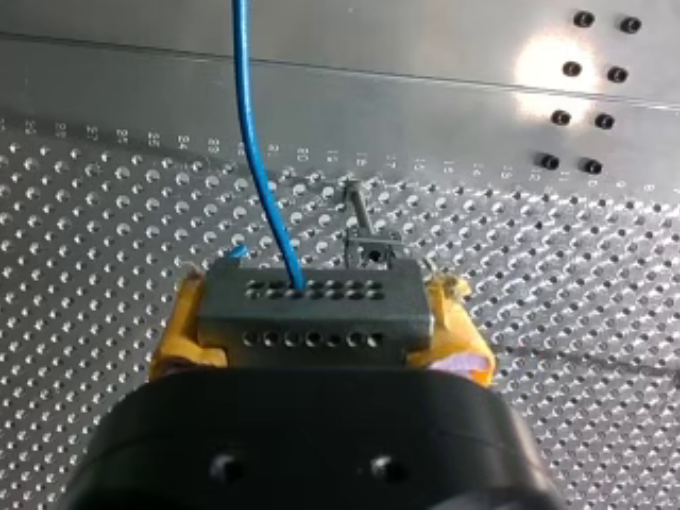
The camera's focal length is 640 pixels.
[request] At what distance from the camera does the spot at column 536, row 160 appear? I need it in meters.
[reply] It's 0.459 meters away.
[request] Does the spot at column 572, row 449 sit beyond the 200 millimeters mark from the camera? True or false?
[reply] True
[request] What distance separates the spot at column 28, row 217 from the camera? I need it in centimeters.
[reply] Depth: 46.3 centimeters.
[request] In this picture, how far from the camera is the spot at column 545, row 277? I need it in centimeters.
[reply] Somewhere near 49.0 centimeters.
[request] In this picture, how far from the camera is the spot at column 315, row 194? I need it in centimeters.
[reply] 46.3 centimeters from the camera.
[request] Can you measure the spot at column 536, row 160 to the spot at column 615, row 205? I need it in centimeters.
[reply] It's about 6.9 centimeters.
